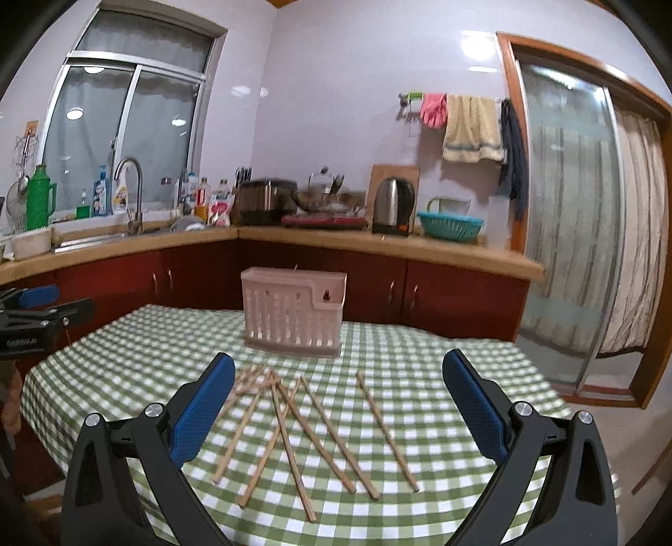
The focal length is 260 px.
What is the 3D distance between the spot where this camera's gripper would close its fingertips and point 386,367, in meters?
0.345

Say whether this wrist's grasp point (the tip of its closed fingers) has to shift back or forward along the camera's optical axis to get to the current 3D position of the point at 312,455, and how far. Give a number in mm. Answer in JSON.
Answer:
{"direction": "forward", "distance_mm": 119}

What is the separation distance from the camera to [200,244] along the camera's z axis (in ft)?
2.910

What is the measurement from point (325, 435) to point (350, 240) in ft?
1.994

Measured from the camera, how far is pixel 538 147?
39.48 inches

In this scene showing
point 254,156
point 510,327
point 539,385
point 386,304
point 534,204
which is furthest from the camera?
point 254,156

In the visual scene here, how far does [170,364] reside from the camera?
0.379 meters

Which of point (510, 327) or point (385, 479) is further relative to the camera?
point (510, 327)

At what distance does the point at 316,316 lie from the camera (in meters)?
0.440

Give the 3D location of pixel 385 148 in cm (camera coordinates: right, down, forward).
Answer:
(25.3, -71.6, 122.5)

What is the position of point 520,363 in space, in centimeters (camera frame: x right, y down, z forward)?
(39.0, 17.1, 43.1)

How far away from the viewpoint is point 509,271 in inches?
22.93

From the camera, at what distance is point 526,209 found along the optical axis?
2.959ft

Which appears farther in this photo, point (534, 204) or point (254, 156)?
point (254, 156)

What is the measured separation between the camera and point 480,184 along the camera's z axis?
1.037 metres

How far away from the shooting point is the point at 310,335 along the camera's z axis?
0.453 meters

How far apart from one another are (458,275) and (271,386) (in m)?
0.565

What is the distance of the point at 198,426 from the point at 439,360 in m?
0.476

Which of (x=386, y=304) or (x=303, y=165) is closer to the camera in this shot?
(x=386, y=304)

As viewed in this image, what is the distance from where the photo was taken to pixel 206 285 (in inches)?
37.21

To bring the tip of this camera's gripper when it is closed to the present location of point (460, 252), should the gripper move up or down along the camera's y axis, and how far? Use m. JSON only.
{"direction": "up", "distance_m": 0.121}

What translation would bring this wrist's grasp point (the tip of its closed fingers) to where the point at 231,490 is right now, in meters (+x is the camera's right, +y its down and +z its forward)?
(-0.109, 0.174, 0.052)

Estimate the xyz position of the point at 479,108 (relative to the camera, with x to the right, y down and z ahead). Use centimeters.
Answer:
(65.8, -81.3, 86.1)

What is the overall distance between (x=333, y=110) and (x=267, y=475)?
65.49 inches

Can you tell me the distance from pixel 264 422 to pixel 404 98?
4.702 ft

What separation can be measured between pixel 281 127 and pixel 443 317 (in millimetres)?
1569

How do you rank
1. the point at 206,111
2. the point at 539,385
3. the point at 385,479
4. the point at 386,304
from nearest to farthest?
the point at 385,479
the point at 539,385
the point at 386,304
the point at 206,111
